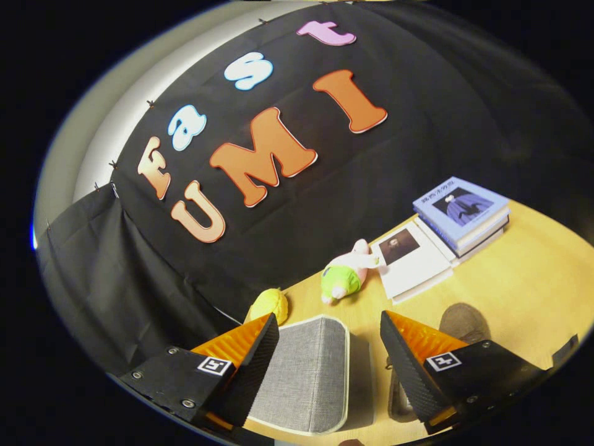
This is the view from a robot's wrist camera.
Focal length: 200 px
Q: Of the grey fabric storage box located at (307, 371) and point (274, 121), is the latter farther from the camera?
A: Yes.
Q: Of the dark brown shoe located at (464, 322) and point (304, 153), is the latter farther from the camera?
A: Yes.
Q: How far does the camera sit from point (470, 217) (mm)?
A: 304 mm.
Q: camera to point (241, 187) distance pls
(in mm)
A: It's 799 mm away.
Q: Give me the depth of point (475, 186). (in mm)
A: Looks like 361 mm.
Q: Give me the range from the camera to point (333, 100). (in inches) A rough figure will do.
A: 24 in, roughly.
